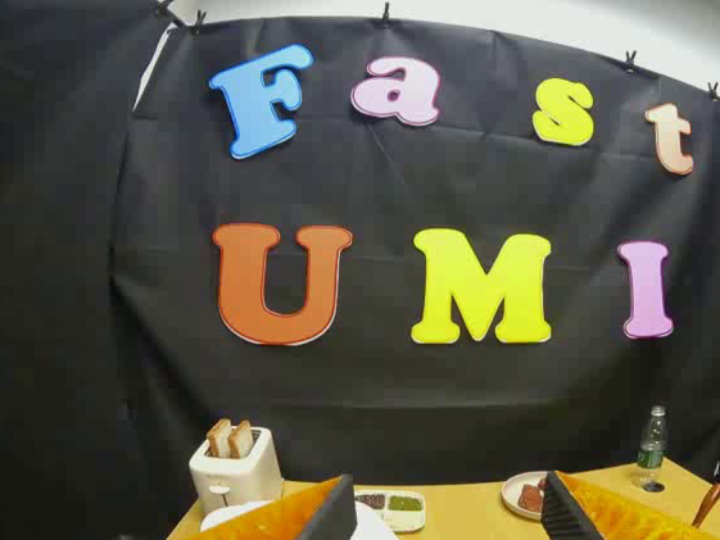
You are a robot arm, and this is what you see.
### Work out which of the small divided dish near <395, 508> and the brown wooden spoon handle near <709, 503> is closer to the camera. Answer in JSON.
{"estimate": "brown wooden spoon handle"}

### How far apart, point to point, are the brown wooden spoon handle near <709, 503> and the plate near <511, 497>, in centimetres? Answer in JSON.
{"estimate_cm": 39.6}

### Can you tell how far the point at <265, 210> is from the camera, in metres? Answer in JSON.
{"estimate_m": 0.900}

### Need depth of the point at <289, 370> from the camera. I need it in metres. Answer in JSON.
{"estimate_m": 0.855}

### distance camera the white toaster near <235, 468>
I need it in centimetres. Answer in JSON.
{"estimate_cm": 54.5}

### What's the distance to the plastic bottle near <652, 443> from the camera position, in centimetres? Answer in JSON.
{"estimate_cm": 59.3}

